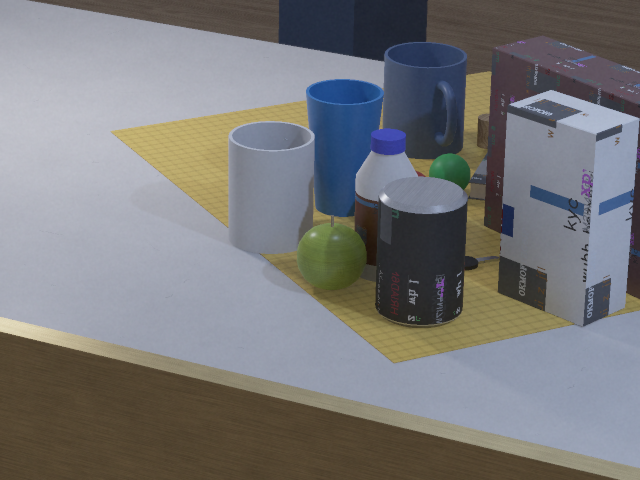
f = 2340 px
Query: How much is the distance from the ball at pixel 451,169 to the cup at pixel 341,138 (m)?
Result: 0.13
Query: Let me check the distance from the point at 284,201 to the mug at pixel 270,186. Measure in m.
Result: 0.02
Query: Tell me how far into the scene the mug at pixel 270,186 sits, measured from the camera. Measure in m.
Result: 2.07
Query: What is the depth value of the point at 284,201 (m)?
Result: 2.08
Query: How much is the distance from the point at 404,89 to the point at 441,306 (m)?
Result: 0.40
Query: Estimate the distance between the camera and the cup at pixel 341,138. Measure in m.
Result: 2.14
